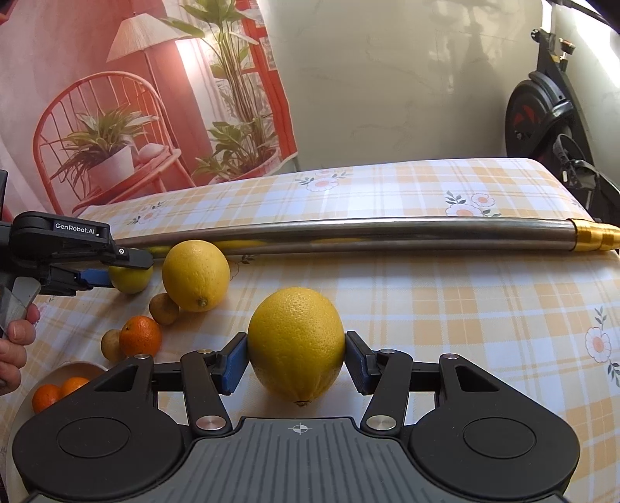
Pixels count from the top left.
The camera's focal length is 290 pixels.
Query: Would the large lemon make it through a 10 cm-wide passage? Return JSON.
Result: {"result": true}
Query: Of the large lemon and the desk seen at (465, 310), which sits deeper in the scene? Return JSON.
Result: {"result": "desk"}
